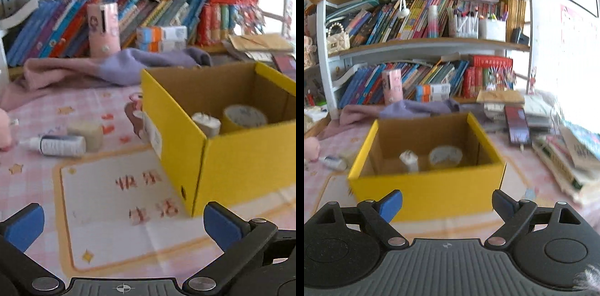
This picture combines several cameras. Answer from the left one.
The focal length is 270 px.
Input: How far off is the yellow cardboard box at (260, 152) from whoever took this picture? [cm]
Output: Approximately 28.4 centimetres.
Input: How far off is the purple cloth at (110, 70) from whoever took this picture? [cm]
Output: Approximately 61.1 centimetres.
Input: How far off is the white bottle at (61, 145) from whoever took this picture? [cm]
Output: Approximately 40.0 centimetres.
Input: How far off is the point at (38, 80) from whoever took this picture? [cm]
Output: Approximately 57.6 centimetres.
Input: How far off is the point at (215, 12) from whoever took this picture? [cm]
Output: Approximately 81.8 centimetres.
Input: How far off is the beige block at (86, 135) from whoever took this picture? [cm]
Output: Approximately 41.5 centimetres.
